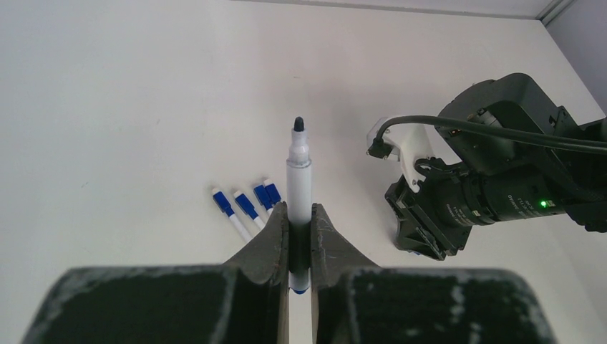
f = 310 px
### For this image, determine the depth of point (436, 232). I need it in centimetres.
31.8 centimetres.

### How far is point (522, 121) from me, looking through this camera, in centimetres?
21.2 centimetres.

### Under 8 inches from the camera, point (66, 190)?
No.

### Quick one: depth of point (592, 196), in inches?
8.0 inches.

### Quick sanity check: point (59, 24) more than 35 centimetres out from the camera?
Yes.

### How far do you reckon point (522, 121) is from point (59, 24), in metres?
0.594 metres.

